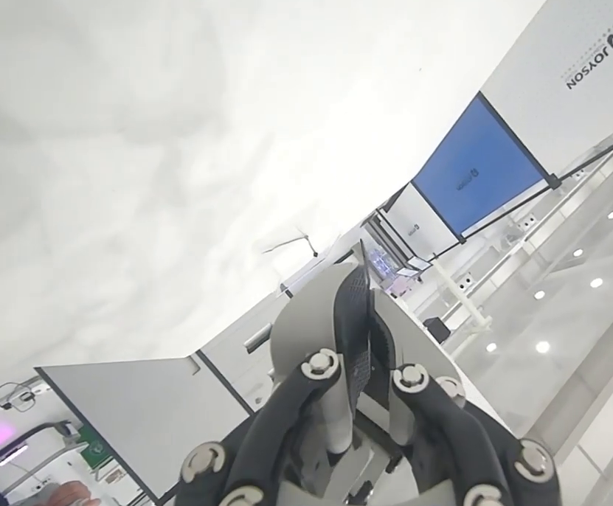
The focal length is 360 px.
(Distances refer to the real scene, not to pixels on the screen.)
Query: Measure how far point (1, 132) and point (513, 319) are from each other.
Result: ~671.5 cm
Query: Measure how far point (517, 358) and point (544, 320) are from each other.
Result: ~84.4 cm
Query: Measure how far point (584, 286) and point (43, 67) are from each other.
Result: ~700.3 cm
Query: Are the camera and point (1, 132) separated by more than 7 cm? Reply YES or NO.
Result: YES
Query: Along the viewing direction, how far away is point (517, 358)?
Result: ~505.4 cm
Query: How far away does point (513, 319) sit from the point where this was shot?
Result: ~543.0 cm
